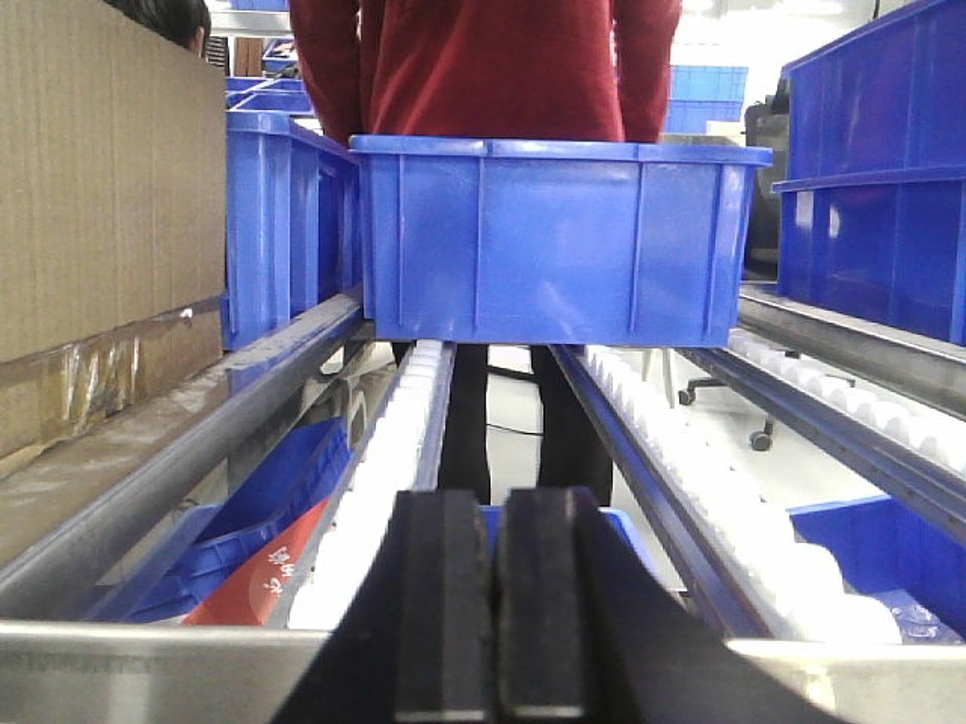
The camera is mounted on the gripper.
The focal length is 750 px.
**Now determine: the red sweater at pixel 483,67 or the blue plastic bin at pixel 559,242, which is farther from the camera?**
the red sweater

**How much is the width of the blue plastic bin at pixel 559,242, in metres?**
0.172 metres

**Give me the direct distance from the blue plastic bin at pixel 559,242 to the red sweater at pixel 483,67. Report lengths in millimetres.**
341 millimetres

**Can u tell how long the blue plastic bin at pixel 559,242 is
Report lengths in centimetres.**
33.1 centimetres

